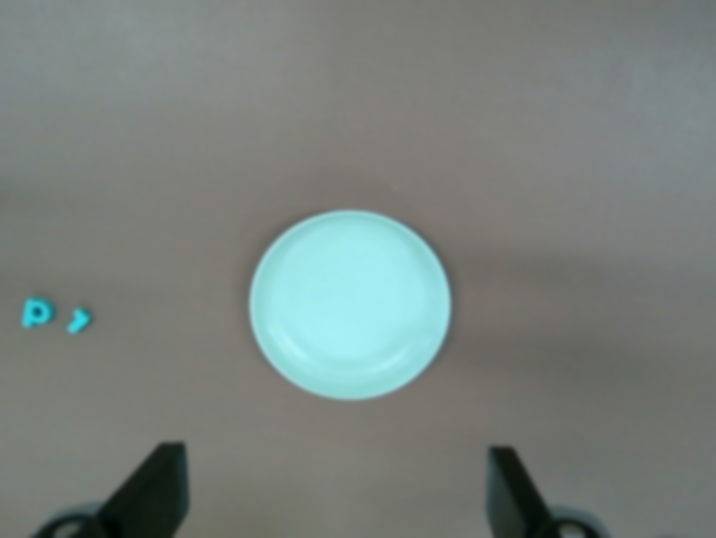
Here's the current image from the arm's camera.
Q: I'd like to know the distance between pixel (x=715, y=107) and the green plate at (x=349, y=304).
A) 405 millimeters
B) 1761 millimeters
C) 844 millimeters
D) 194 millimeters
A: A
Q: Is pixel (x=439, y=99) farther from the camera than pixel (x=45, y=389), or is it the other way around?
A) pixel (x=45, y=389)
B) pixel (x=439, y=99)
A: A
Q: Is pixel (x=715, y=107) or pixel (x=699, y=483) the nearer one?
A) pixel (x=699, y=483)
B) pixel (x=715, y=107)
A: B
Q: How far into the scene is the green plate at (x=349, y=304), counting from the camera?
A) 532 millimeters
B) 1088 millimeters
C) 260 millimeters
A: A
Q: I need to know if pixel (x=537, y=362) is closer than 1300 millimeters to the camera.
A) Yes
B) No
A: A
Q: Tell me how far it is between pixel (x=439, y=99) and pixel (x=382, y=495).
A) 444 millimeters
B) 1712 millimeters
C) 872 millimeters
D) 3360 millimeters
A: A
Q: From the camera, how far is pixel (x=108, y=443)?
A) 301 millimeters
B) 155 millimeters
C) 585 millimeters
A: C
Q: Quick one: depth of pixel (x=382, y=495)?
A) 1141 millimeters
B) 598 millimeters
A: B
